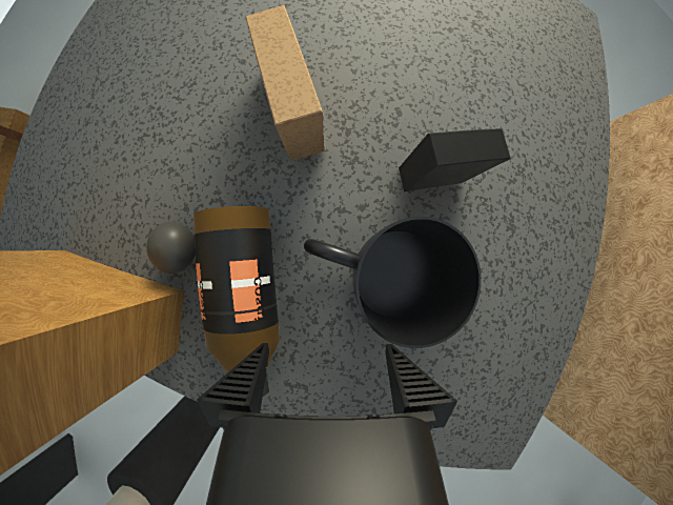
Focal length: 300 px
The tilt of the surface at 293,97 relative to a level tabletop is 0 degrees.
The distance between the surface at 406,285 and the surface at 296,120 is 6 inches.
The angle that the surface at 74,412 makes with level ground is 90 degrees.
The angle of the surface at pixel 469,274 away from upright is 1 degree.
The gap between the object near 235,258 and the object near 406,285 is 1 inch.
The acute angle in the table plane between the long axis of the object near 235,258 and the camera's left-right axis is 86 degrees.
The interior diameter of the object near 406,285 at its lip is 3 inches.
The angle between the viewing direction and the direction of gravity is 1 degree.
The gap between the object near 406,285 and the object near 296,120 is 3 inches.
